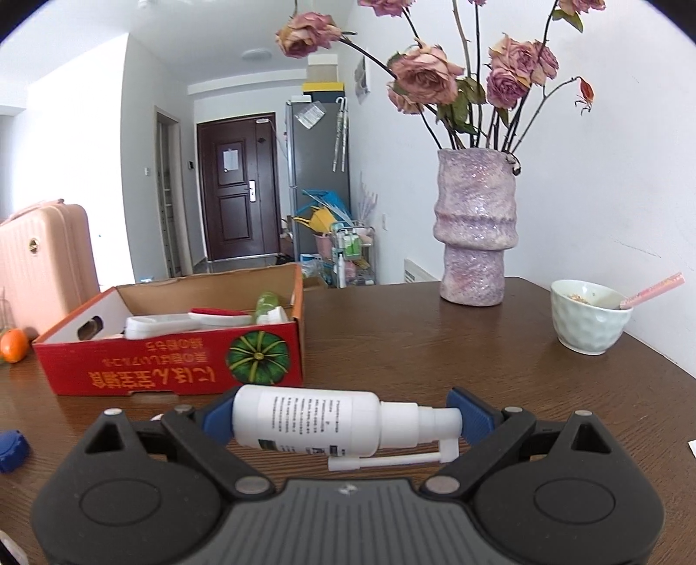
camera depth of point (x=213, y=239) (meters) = 4.4
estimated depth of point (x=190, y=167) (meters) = 3.7
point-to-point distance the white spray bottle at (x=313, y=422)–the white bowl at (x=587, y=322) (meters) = 0.3
